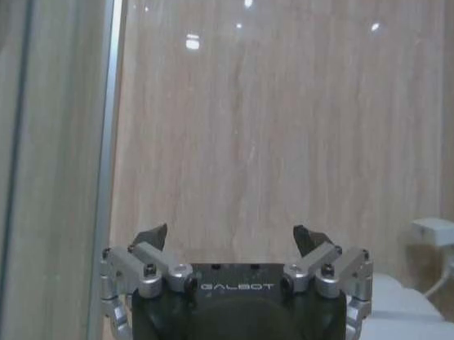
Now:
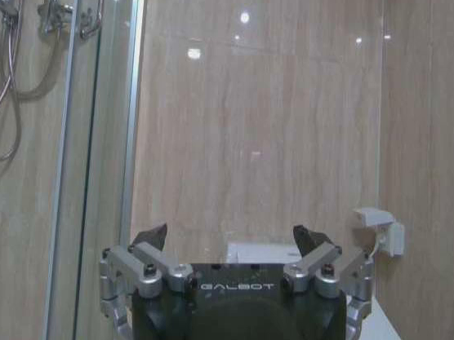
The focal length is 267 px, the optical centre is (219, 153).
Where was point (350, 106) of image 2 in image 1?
[403, 83]
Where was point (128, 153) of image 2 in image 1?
[106, 142]
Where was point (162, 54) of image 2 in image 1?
[153, 8]
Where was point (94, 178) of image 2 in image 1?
[39, 177]
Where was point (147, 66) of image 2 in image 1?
[133, 25]
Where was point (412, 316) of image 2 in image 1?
out of view
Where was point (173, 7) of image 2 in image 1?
out of view
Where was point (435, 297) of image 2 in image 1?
out of view
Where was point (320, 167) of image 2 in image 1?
[364, 163]
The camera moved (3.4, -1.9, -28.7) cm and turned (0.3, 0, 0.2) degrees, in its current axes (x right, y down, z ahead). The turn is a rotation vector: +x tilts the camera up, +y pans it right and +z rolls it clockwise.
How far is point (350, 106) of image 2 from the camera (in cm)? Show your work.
Same point in image 1: (403, 83)
Lens distortion: small, but non-square pixels can throw off triangulation
Depth ≈ 116.9 cm
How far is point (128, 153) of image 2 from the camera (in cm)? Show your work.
Same point in image 1: (106, 142)
Lens distortion: small
With the camera's turn undone = (106, 142) rotated by (-0.3, 0, -0.2) degrees = (106, 144)
Parallax in x = 106 - 128 = -22 px
Pixels from centre = 106 - 219 = -113 px
Depth = (focal length · move right - pixels from centre · move ahead) / parallax = (267 · 3.4 - (-113) · (-28.7)) / (-22) = (907.8 - 3243.1) / (-22) = -2335.3 / (-22) = 106.2 cm
